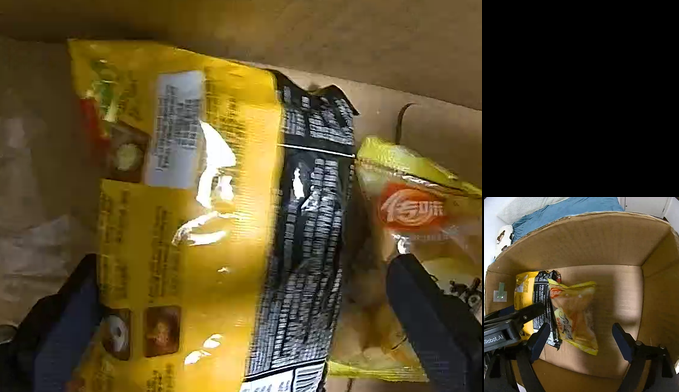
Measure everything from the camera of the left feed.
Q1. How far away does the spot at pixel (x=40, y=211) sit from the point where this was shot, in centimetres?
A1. 13.4 cm or so.

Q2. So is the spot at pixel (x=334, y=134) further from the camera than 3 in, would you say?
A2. Yes.

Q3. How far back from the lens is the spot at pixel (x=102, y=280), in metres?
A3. I'd estimate 0.104 m.

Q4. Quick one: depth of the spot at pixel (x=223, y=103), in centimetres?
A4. Around 11.0 cm.

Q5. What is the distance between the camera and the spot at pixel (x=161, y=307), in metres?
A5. Roughly 0.112 m.

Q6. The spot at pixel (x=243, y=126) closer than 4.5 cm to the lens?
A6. No.

